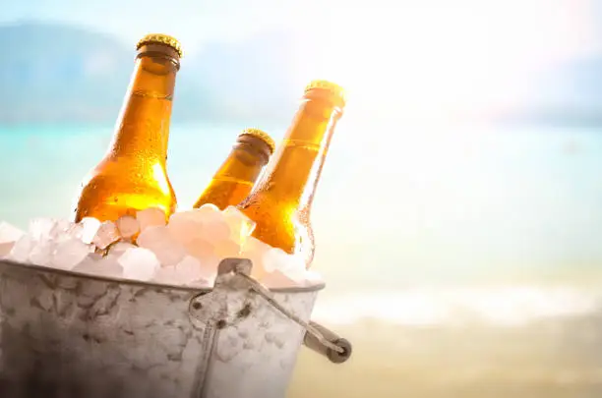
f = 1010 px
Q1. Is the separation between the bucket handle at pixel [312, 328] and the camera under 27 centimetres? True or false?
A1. False

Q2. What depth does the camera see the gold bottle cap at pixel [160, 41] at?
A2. 69.8 centimetres

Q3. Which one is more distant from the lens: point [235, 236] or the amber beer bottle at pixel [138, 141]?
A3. The amber beer bottle at pixel [138, 141]

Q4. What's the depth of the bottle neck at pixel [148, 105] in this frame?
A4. 70.5 centimetres

